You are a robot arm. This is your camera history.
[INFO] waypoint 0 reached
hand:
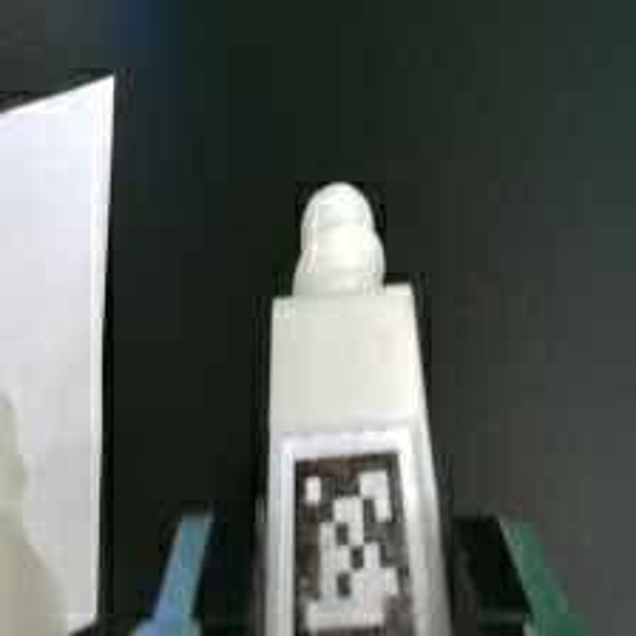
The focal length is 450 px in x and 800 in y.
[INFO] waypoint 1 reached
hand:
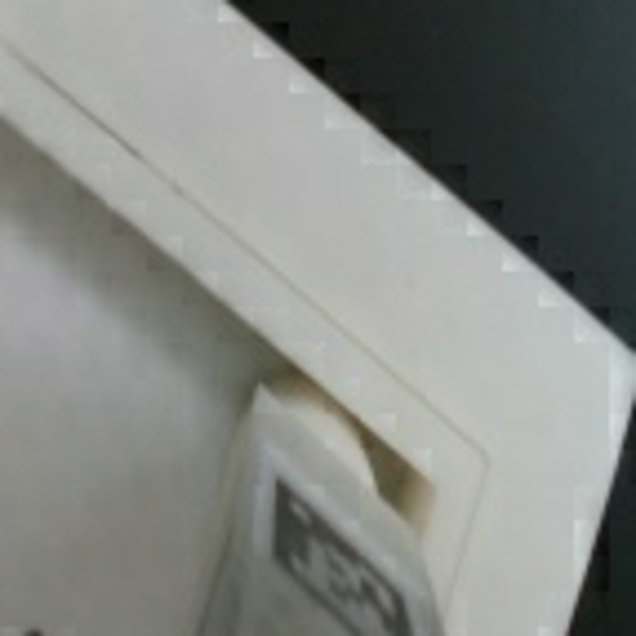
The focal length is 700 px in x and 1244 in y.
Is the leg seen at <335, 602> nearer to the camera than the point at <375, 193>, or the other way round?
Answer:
The leg seen at <335, 602>, by the look of it.
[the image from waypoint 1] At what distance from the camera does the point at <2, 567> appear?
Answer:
Roughly 15.5 cm.
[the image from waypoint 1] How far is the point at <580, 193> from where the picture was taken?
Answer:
I'd say 15.5 cm.
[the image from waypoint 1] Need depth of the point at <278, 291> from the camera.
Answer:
The camera is 12.7 cm from the point at <278, 291>.
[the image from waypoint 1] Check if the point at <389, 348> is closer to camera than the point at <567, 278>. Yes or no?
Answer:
Yes
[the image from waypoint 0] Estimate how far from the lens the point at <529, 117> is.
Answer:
About 15.5 cm.
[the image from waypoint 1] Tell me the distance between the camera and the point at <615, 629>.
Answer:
About 16.0 cm.
